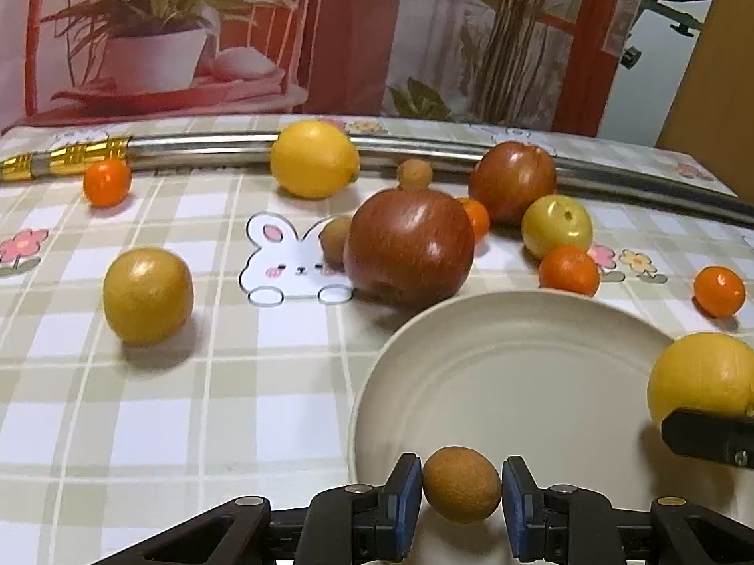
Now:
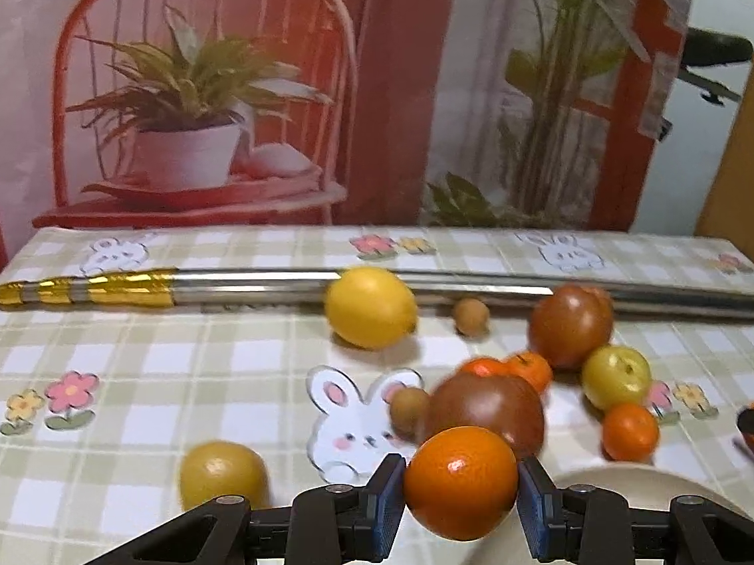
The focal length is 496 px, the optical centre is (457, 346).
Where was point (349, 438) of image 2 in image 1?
[281, 268]
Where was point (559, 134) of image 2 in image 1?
[521, 46]
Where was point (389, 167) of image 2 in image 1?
[351, 71]
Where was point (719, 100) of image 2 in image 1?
[689, 31]
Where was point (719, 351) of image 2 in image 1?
[670, 233]
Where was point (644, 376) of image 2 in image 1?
[584, 223]
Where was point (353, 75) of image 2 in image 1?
out of view
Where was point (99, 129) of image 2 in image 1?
[71, 37]
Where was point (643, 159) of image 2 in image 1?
[606, 76]
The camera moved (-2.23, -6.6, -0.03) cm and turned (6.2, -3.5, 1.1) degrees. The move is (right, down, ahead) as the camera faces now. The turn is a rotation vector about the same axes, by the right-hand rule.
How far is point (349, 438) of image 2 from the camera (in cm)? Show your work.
Same point in image 1: (281, 268)
Lens distortion: too large to triangulate
Depth ≈ 27.5 cm
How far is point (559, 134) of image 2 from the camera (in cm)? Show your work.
Same point in image 1: (521, 46)
Lens distortion: too large to triangulate
Depth ≈ 67.9 cm
